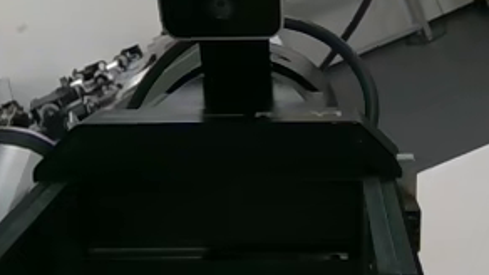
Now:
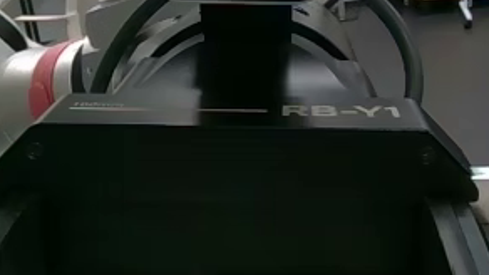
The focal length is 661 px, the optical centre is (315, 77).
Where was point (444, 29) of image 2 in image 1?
out of view
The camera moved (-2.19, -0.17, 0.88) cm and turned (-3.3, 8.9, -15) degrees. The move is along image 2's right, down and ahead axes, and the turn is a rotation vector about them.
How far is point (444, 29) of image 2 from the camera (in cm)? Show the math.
In image 1: out of view, so can't triangulate
Depth by eye ~ 462.8 cm
